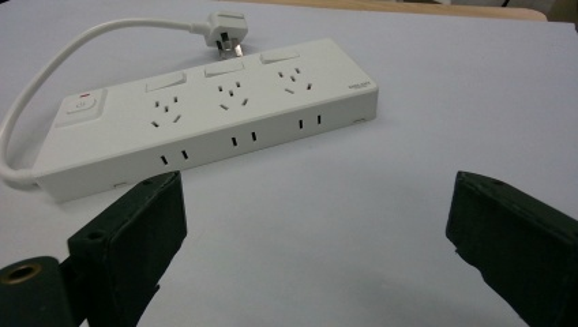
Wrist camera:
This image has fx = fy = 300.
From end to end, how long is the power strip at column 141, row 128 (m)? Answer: Roughly 0.209 meters
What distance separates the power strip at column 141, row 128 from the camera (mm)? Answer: Roughly 182 millimeters
